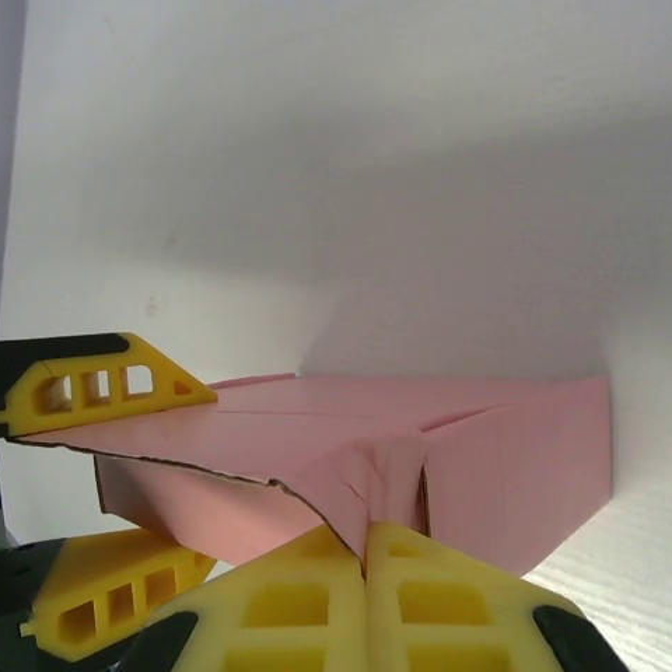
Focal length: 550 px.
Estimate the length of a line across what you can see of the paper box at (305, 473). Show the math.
Physical size: about 16.0 cm
Endpoints: (99, 473), (610, 475)
Size in the image = sqrt((610 - 99)^2 + (475 - 473)^2) = 511 px
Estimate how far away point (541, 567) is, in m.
0.19
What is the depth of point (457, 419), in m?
0.12
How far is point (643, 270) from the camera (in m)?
0.17
